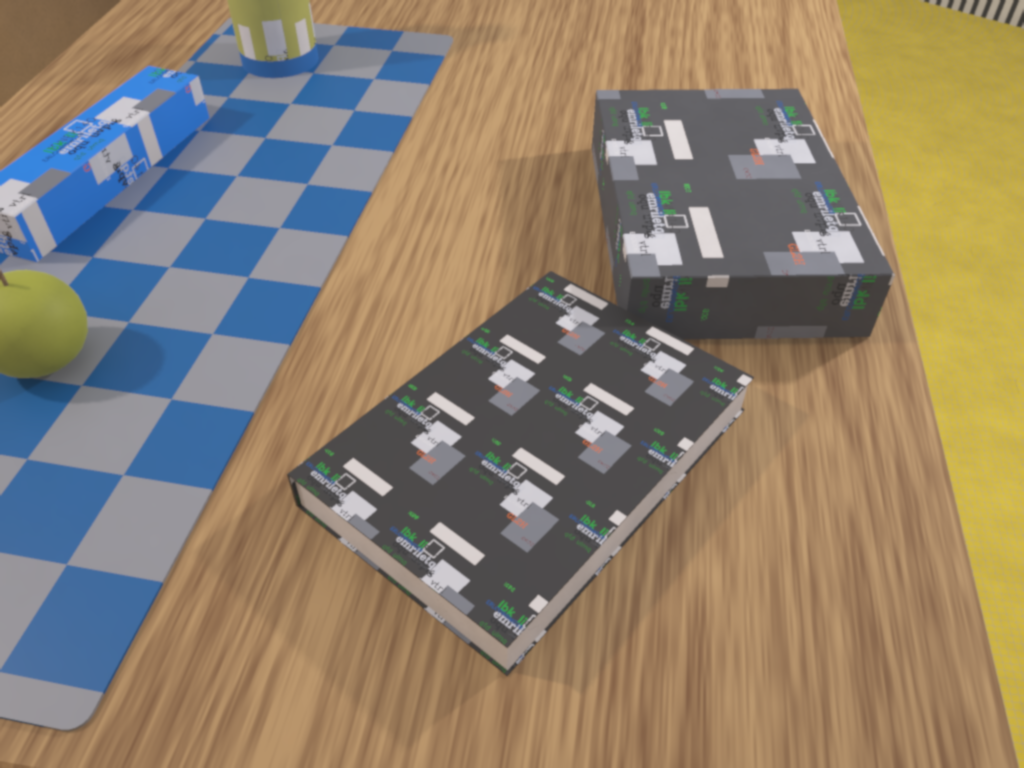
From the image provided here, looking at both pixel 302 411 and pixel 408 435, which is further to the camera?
pixel 302 411

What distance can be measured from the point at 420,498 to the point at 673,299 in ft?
0.625

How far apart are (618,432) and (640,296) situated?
0.097 m

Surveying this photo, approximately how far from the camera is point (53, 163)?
57.8 centimetres

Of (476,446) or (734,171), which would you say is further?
(734,171)

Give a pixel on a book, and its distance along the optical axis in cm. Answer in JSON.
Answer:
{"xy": [521, 461], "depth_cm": 42.1}

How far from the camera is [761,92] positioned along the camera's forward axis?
2.065ft

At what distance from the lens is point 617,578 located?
1.333 feet

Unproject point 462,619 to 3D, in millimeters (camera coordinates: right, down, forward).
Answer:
(-21, 101, 375)

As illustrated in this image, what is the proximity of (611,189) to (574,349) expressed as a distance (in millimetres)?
137

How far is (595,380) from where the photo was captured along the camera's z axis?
45.9cm

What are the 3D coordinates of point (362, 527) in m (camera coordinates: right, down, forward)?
(-0.067, 0.065, 0.394)

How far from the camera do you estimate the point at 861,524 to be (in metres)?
0.428

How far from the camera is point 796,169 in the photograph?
1.836ft

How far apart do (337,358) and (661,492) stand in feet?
0.664

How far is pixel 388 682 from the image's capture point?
1.216ft

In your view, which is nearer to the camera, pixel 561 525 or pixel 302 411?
pixel 561 525

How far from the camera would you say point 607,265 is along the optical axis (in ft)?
1.863
